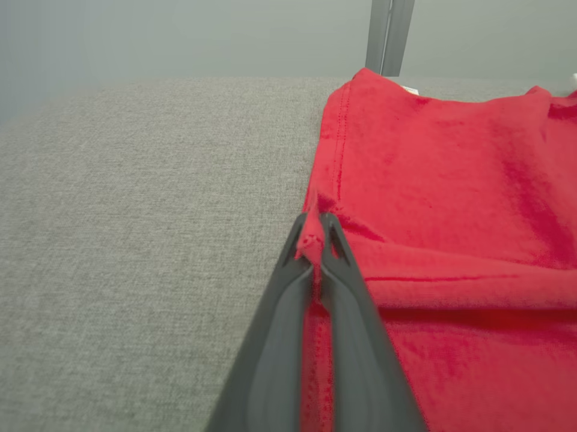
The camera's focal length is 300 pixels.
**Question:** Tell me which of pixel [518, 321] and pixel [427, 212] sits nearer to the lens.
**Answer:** pixel [518, 321]

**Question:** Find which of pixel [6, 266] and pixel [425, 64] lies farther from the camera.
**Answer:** pixel [425, 64]

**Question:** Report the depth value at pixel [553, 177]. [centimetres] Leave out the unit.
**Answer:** 14.1

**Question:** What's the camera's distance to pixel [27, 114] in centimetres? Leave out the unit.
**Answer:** 27.7

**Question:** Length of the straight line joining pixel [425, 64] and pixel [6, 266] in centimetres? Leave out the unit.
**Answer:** 66.1

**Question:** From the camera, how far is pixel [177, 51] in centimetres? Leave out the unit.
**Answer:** 58.5

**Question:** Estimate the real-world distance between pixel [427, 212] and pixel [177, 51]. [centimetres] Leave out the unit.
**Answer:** 62.2

